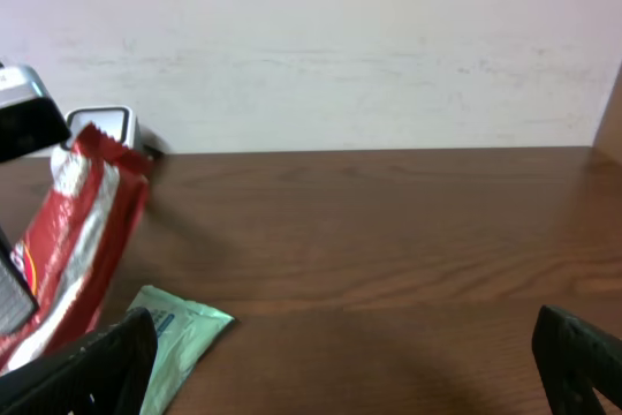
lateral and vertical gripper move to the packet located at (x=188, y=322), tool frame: 0.116m left and 0.126m down
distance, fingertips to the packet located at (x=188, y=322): 0.226m
